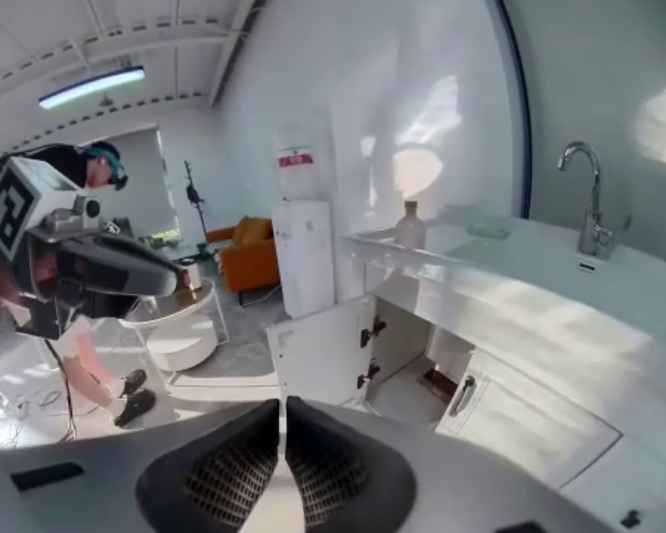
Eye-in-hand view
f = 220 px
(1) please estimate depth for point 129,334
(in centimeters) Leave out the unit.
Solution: 137.2
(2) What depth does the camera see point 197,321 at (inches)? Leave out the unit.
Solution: 49.0
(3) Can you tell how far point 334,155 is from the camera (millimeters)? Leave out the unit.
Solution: 1269
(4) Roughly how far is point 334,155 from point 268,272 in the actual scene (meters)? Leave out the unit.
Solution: 1.144
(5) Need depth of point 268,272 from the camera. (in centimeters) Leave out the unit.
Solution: 194.0
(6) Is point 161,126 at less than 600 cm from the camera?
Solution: yes
